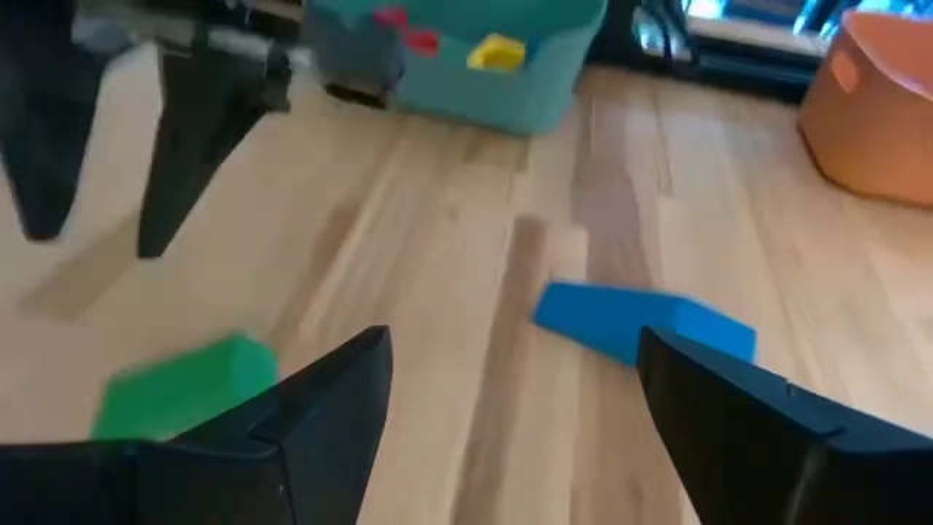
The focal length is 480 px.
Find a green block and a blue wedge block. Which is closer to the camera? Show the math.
Green block: pixel (169, 394), depth ~ 17.8 cm
Blue wedge block: pixel (598, 314), depth ~ 22.7 cm
Depths: 17.8 < 22.7
Closer to the camera: green block
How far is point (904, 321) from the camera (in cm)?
25.9
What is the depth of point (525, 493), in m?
0.180
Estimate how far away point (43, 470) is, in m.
0.036
